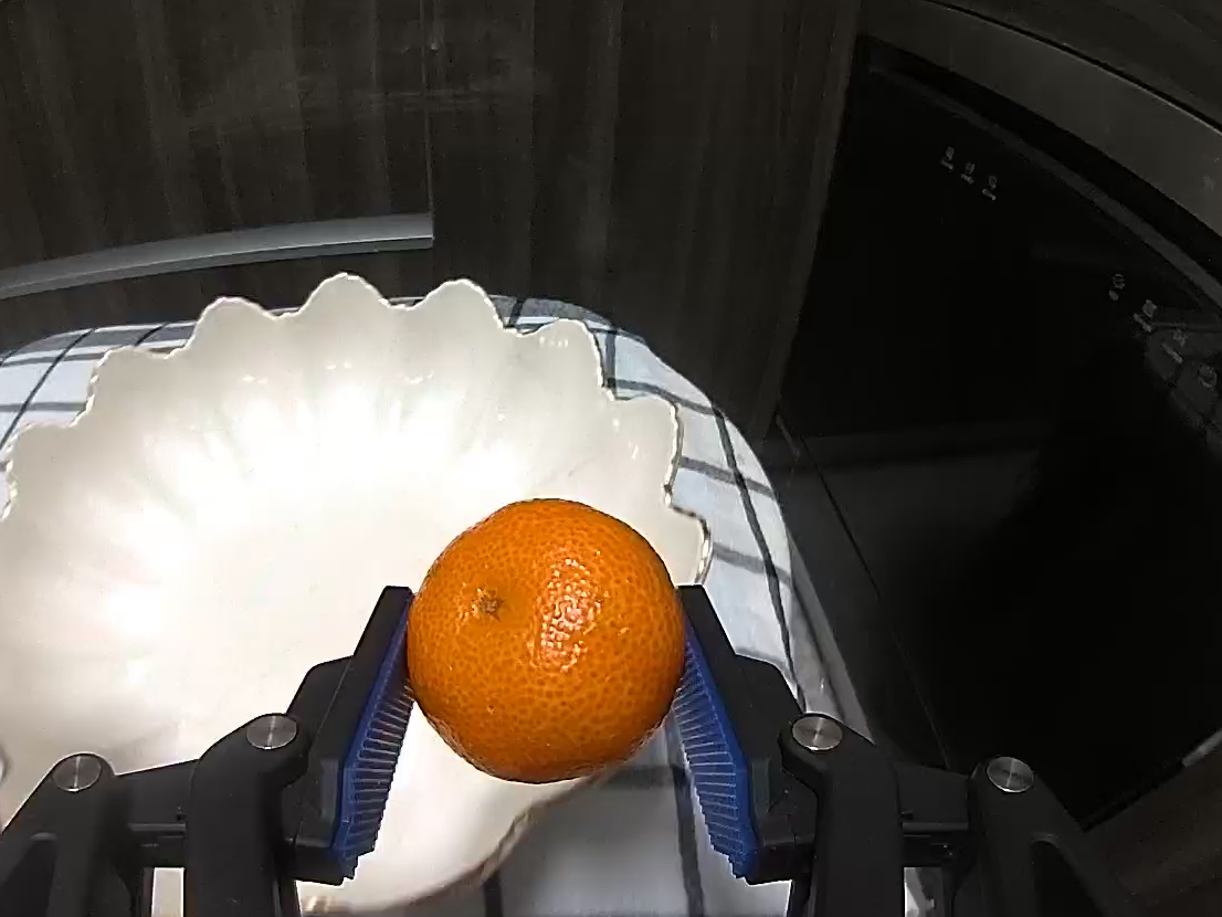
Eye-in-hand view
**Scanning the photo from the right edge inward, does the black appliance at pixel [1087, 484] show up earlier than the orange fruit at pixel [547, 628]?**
Yes.

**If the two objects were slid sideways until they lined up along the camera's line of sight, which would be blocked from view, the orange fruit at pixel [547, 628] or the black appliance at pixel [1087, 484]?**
The black appliance.

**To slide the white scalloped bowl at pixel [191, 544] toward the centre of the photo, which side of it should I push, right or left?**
Left.

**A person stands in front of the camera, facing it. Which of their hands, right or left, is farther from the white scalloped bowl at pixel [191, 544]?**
Left.

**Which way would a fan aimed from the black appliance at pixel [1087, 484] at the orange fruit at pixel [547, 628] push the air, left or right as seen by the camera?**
Left.

